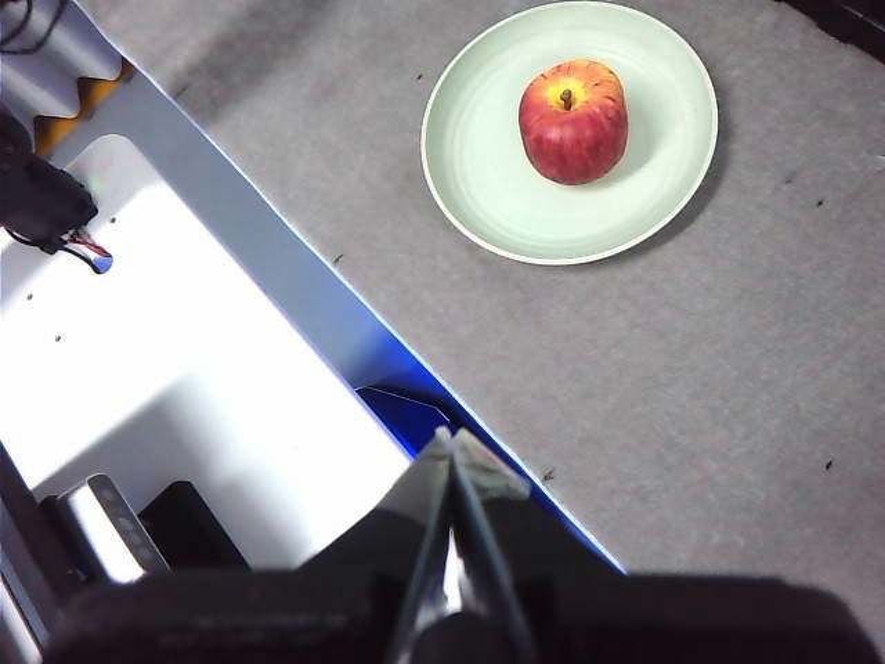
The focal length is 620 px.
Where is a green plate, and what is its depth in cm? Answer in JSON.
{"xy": [527, 217], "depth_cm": 44.0}
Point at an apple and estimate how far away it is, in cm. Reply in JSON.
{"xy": [573, 107], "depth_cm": 38.0}
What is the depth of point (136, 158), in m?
0.521
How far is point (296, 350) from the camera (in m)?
0.449
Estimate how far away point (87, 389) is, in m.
0.470
